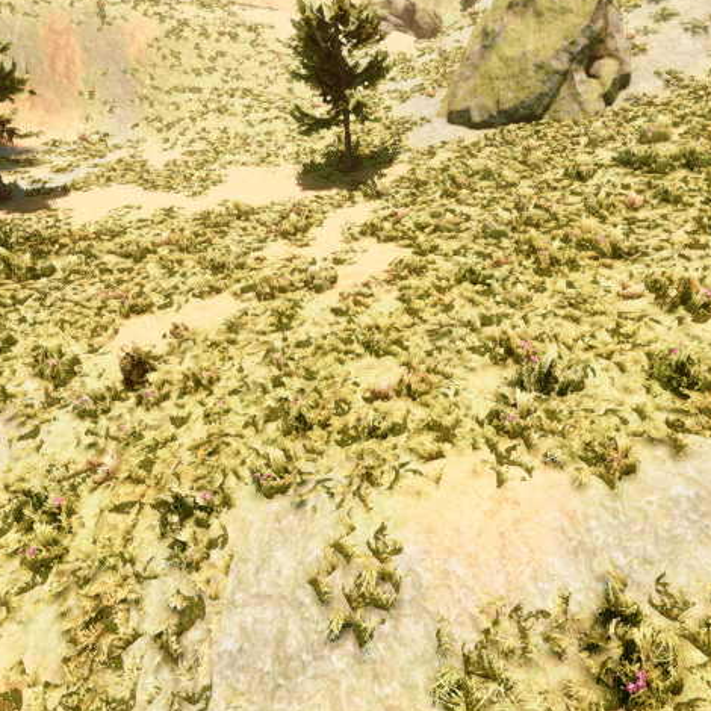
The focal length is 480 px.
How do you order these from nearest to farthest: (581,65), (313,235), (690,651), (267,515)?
(690,651)
(267,515)
(313,235)
(581,65)

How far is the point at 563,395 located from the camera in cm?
533

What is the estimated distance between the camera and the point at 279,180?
16042mm

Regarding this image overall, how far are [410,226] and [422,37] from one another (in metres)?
29.5

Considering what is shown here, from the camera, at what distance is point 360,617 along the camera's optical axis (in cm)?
424

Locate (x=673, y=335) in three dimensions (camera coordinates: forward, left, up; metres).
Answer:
(5.73, -3.96, 0.26)

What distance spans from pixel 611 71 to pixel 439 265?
9681 mm

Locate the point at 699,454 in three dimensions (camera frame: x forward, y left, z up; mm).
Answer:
(4291, -3186, -910)

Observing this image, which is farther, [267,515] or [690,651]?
[267,515]

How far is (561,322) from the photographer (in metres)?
6.41

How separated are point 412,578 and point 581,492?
175 cm

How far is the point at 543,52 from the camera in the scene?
13.4 metres

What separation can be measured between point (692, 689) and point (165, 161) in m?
20.8

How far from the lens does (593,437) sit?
187 inches

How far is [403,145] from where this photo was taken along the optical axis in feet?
51.9

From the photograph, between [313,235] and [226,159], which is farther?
[226,159]

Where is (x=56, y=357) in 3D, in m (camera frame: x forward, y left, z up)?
(8.11, 4.75, -0.02)

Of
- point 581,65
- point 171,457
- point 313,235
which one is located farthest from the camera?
point 581,65

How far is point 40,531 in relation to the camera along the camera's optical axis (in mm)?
5819

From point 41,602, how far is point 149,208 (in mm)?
11092

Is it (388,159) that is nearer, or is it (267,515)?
(267,515)

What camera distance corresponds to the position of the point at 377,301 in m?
8.13

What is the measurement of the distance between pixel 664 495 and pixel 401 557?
242cm
